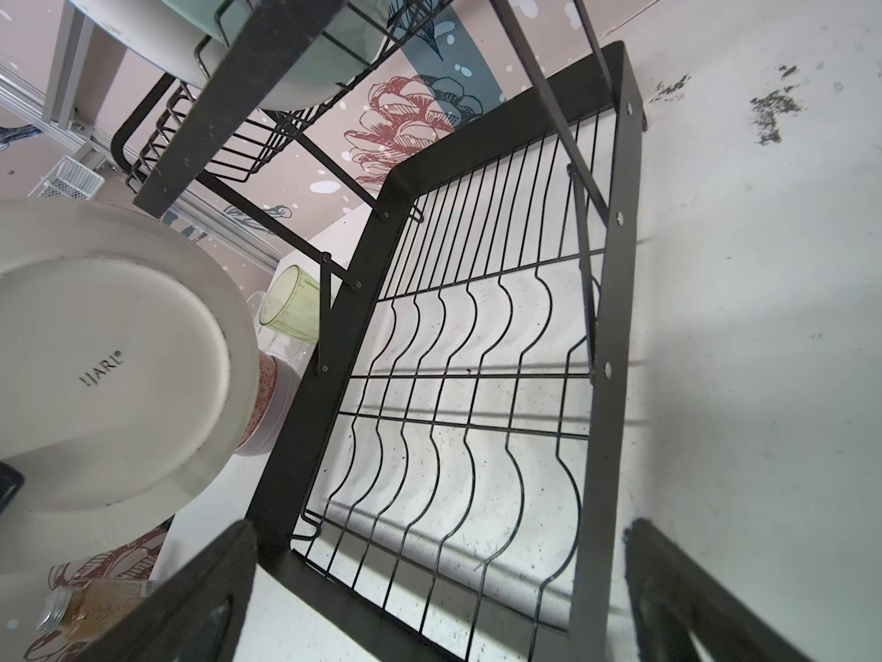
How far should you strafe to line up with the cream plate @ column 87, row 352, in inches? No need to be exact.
8 inches to the left
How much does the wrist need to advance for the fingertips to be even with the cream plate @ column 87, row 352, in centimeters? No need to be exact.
12 centimeters
